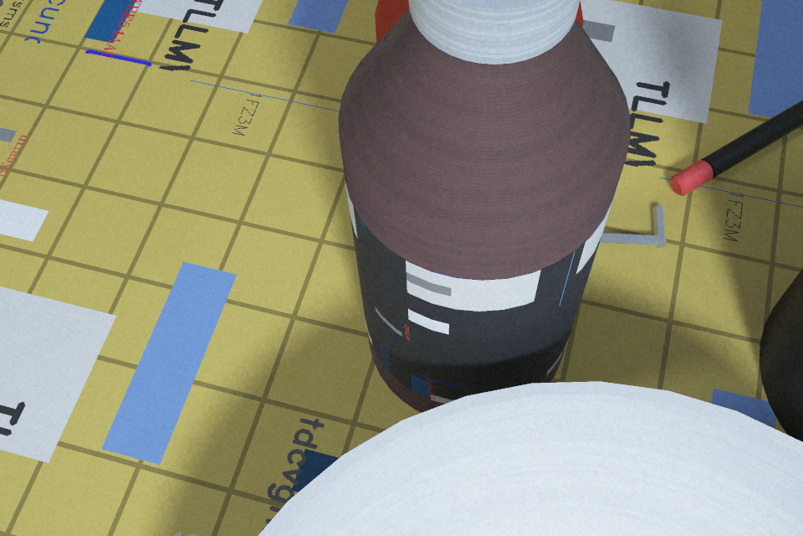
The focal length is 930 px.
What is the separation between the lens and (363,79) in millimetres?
187

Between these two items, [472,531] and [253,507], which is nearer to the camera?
[472,531]

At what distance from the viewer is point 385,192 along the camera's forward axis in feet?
0.598

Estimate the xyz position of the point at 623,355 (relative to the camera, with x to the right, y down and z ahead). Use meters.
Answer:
(0.068, 0.027, 0.283)

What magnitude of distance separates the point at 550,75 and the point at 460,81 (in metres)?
0.016

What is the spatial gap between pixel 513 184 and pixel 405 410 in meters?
0.120

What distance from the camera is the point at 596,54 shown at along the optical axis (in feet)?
0.594

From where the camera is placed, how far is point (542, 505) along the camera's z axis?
0.241 m

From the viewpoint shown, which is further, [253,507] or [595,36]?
[595,36]

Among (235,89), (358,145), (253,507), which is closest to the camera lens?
(358,145)

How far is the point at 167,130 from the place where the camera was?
32.8 cm

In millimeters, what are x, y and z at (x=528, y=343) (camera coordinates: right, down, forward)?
(31, 19, 229)

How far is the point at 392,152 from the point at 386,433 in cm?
7.1

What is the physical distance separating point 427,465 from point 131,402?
0.102 metres

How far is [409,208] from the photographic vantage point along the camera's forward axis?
0.180 meters

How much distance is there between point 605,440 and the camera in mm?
232

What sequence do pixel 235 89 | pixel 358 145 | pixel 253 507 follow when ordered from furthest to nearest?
pixel 235 89 → pixel 253 507 → pixel 358 145

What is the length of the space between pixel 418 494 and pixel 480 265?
0.074 metres

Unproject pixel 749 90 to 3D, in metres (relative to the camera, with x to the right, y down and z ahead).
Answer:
(0.123, -0.063, 0.329)

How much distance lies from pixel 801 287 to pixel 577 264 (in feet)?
0.278

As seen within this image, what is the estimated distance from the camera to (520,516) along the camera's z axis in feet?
0.793

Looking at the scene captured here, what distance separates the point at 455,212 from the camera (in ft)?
0.580

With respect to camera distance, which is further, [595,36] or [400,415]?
[595,36]
